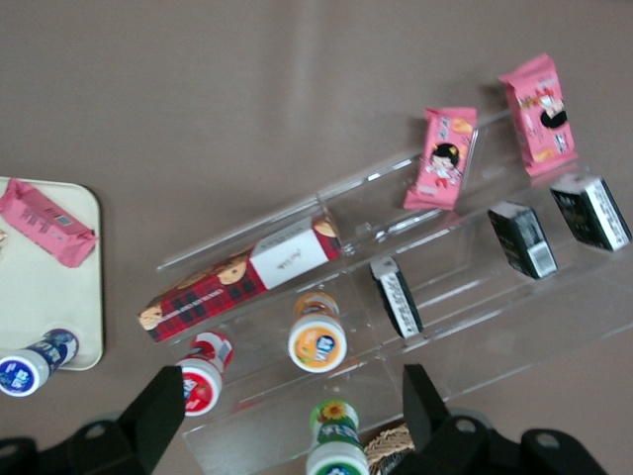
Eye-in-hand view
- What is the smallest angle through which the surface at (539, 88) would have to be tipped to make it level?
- ~3°
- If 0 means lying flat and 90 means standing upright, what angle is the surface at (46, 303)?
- ~1°
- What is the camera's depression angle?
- ~79°
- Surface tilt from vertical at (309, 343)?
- ~88°
